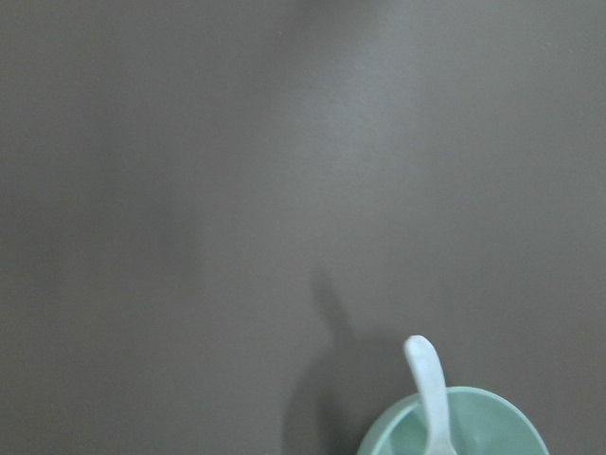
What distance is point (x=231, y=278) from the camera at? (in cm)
29.4
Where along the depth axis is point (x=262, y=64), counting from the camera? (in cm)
33.1
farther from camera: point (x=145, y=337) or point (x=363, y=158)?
point (x=363, y=158)
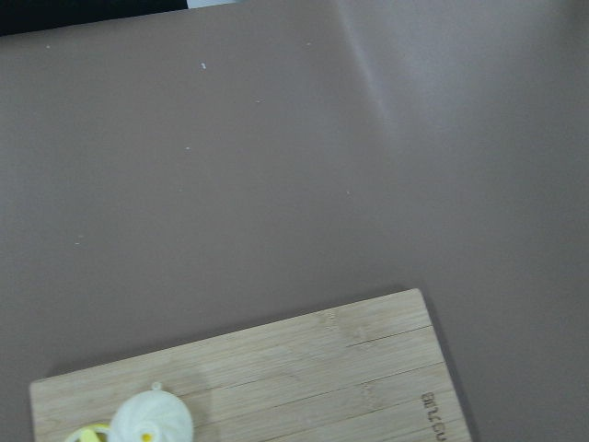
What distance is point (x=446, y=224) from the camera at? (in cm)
41.3
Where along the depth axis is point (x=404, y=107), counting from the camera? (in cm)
45.0
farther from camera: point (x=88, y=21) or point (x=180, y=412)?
point (x=88, y=21)
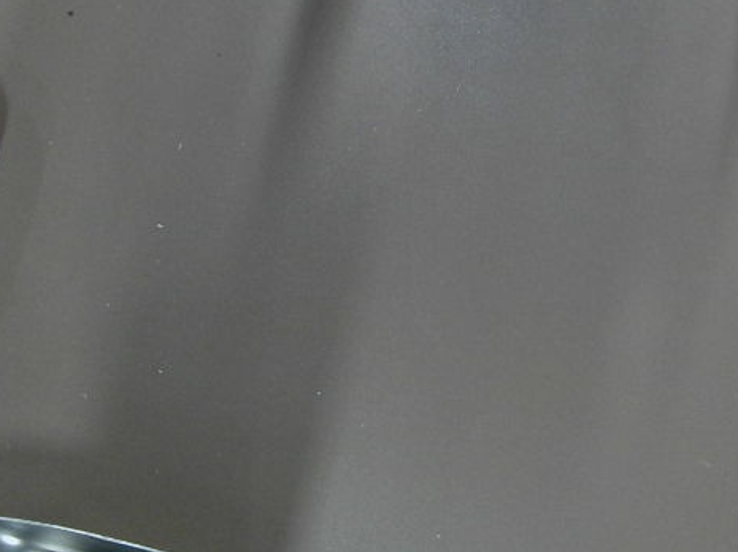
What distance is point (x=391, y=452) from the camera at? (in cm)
33.0
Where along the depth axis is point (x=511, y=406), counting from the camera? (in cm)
33.0
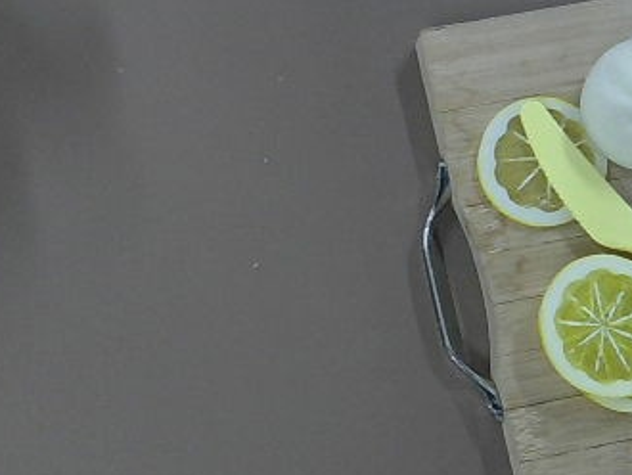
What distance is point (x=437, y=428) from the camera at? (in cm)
38.9
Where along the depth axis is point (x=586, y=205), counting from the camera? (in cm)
38.2
